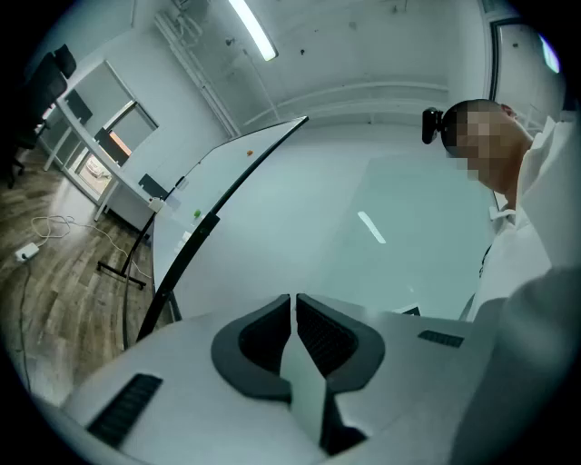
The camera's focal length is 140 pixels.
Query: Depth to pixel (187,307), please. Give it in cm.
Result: 106.9 cm.
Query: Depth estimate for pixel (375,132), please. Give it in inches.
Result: 53.0 in.
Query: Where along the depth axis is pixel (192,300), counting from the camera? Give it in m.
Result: 1.093 m.
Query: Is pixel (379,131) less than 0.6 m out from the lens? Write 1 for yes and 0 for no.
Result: 0
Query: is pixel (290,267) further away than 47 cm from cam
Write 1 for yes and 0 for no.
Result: 1
